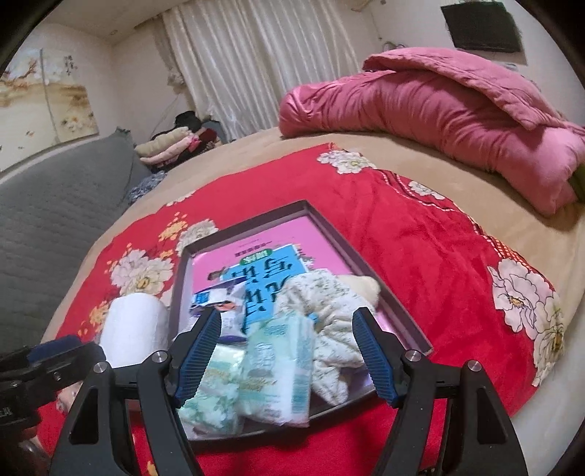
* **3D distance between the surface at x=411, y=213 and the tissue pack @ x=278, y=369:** 11.2 inches.
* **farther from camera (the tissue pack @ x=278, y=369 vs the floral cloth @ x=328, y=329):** The floral cloth.
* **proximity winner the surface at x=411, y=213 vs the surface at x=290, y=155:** The surface at x=411, y=213.
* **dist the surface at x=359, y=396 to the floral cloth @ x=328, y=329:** 2.3 inches.
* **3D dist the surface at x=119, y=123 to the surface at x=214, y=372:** 103.7 inches.
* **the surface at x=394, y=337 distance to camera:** 3.4 inches.
